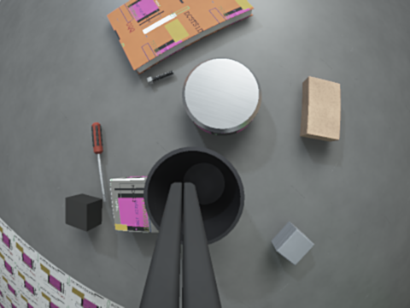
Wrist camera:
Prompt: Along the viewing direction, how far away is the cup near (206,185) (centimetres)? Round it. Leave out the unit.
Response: 24

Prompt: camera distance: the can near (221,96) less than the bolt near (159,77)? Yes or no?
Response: Yes.

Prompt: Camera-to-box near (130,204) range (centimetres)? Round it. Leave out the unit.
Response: 22

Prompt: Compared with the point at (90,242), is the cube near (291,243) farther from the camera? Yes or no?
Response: No.

